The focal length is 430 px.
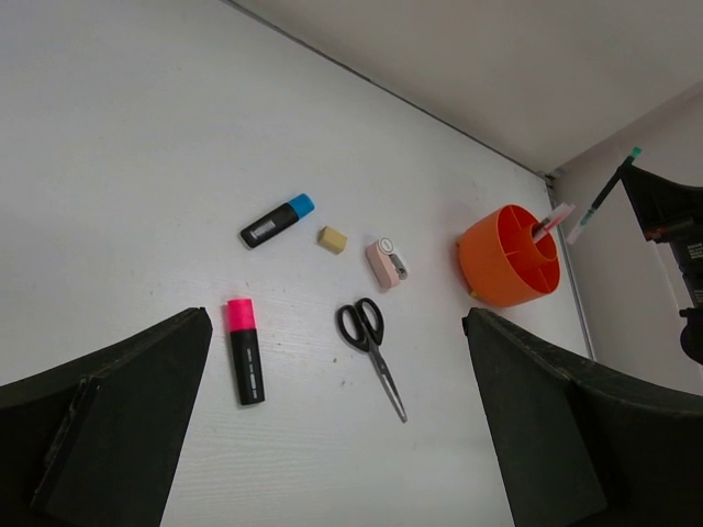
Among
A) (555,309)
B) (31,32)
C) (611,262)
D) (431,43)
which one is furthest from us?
(611,262)

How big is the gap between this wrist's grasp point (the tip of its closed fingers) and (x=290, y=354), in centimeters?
32.8

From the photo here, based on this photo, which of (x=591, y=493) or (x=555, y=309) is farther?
(x=555, y=309)

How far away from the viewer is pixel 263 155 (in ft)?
1.783

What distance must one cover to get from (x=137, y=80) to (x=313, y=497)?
1.596ft

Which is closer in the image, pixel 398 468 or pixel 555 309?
pixel 398 468

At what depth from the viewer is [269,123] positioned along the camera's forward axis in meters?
0.570

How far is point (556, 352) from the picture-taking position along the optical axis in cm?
9.9

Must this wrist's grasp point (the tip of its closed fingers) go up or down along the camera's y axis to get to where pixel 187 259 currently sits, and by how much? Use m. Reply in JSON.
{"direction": "up", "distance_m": 0.027}

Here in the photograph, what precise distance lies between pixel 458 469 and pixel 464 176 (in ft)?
1.651

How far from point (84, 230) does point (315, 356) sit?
10.23 inches

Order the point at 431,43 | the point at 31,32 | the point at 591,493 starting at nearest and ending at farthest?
the point at 591,493 → the point at 31,32 → the point at 431,43

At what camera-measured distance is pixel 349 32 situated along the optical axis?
0.682 meters

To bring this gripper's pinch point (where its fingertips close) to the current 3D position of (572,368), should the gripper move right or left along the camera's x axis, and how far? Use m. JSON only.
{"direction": "right", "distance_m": 0.051}

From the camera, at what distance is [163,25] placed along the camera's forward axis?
1.738 feet

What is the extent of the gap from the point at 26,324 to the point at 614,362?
0.932 m

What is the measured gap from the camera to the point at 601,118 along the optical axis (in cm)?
85.3

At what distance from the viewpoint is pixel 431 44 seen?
2.308ft

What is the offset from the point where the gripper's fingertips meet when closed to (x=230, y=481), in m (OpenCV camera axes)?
(-0.106, 0.174, 0.233)

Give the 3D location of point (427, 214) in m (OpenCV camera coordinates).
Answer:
(0.118, -0.089, 0.691)

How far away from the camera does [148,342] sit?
108 mm

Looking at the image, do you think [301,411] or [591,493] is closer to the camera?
[591,493]

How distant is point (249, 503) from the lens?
0.385m

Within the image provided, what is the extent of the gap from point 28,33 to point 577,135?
929 mm

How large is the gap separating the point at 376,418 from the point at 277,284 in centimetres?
19.1

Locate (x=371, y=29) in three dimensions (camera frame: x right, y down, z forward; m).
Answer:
(0.027, -0.383, 0.678)

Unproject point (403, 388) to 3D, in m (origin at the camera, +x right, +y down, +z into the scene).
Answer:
(0.061, 0.147, 0.532)
